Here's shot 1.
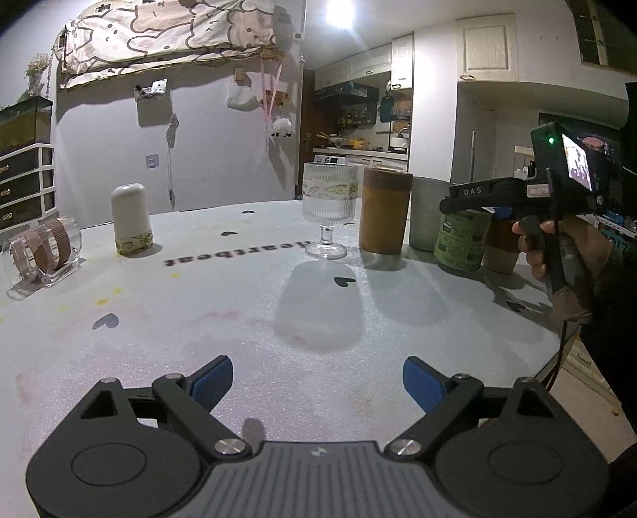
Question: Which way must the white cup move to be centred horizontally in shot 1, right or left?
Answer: Left.

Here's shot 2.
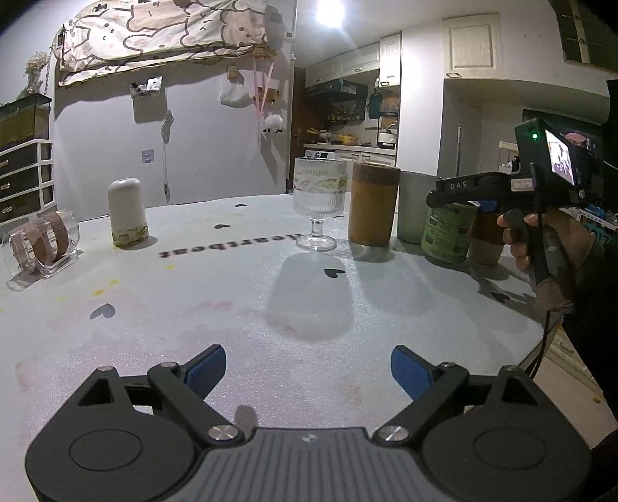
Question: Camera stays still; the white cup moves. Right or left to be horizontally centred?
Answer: Left.

